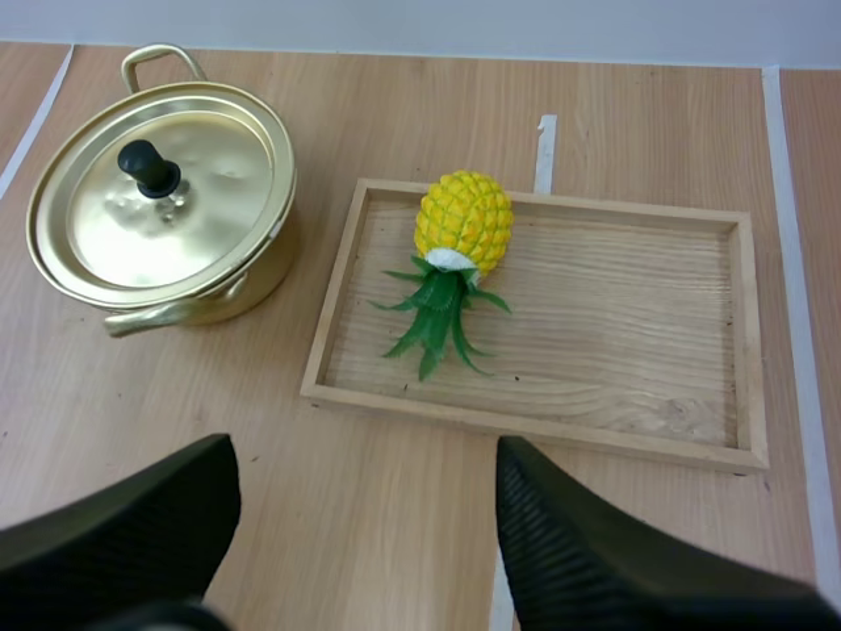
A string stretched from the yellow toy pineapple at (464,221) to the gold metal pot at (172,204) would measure 17.7 cm.
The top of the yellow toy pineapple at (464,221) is 6.7 cm above the tabletop.
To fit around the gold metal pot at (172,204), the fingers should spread 16.8 cm.
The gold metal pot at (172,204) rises 10.0 cm from the tabletop.
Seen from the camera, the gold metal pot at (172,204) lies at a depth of 30.7 cm.
